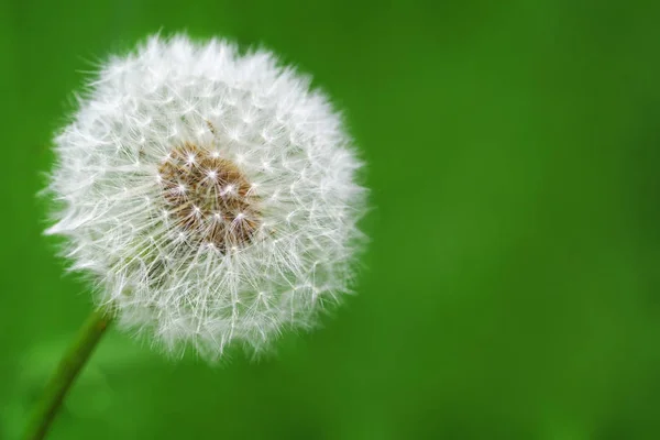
estimated width of the white fluffy sphere	4 cm
the brown center of dandelion grip opening	1 cm
camera depth of the brown center of dandelion	13 cm
measured depth of the white fluffy sphere	13 cm
